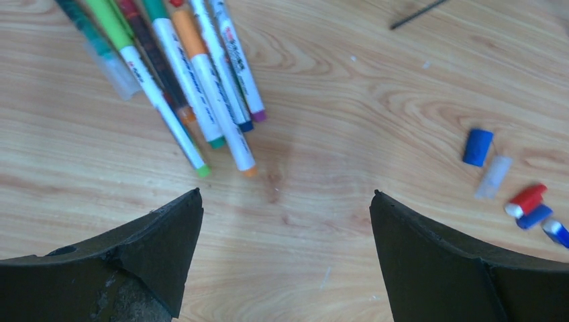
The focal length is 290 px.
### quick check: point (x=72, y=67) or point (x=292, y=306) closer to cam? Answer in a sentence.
When point (x=72, y=67) and point (x=292, y=306) are compared by distance to the camera, the closer is point (x=72, y=67).

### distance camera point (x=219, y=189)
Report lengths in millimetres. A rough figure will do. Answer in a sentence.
In camera coordinates, point (x=219, y=189) has a depth of 224 mm.

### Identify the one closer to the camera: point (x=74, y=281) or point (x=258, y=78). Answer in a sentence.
In the depth comparison of point (x=74, y=281) and point (x=258, y=78), the closer one is point (x=74, y=281).

